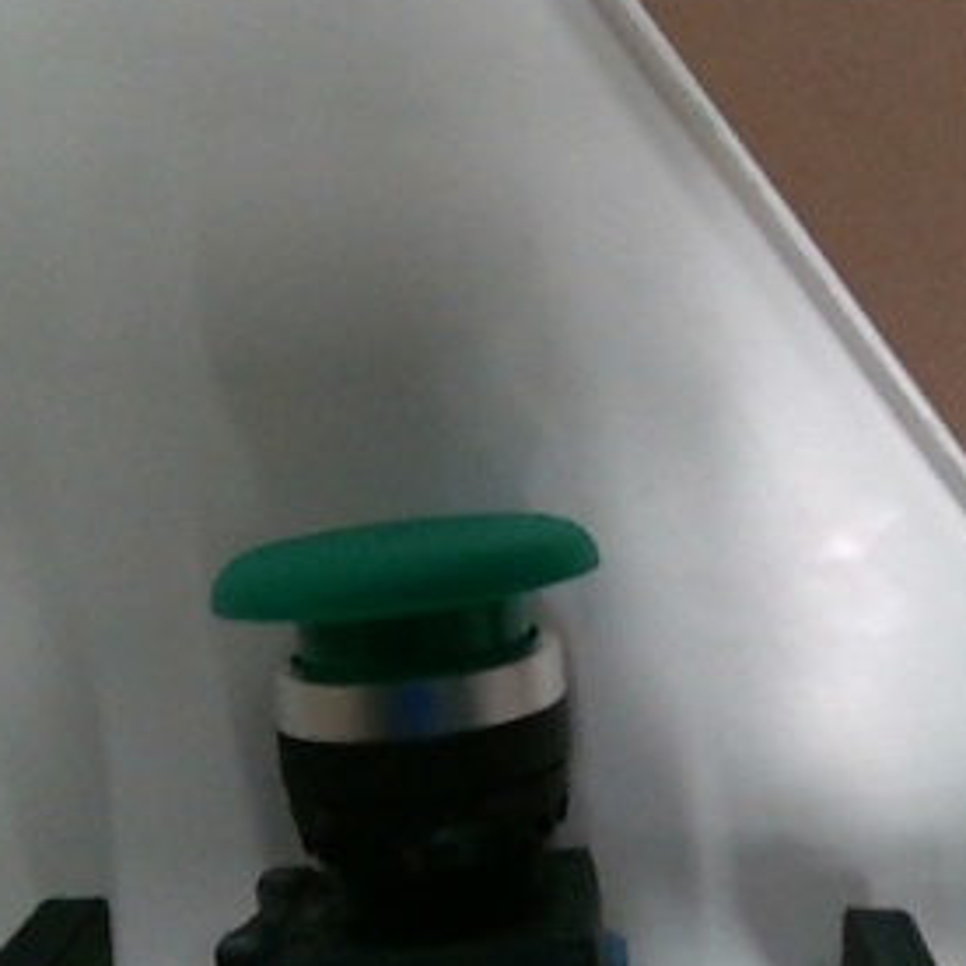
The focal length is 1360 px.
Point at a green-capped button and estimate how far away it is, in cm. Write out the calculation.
Position in the image: (397, 600)
Endpoints: (222, 615), (543, 586)
Size in pixels = √((543 - 222)² + (615 - 586)²) = 322 px
Real size ≈ 3.1 cm
Depth = focal length × real size / size in pixels = 1360 × 3.1 / 322 = 13.1 cm
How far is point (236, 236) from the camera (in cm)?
16.0
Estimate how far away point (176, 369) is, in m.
0.160
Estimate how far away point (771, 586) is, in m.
0.166
